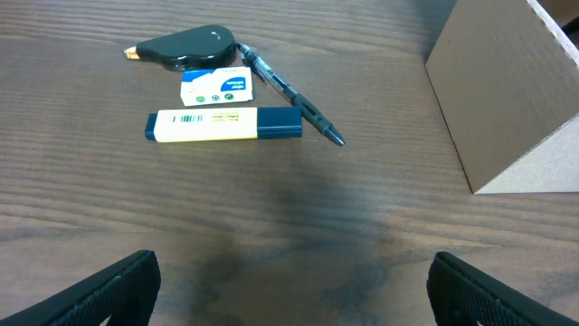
Input: Next: the spot at pixel (97, 283) or the spot at pixel (447, 135), which is closer to the camera?
Output: the spot at pixel (97, 283)
Input: What depth would a depth sensor at the camera report for the spot at pixel (404, 73) in m?
Output: 0.269 m
Input: State how much farther from the camera the spot at pixel (192, 104) is than the spot at pixel (508, 226). (Unit: m)
Output: 0.039 m
Input: At what distance from the camera does the spot at pixel (444, 278) appear in m?
Output: 0.086 m
Input: Say the depth of the spot at pixel (175, 121). (Unit: m)
Output: 0.216 m
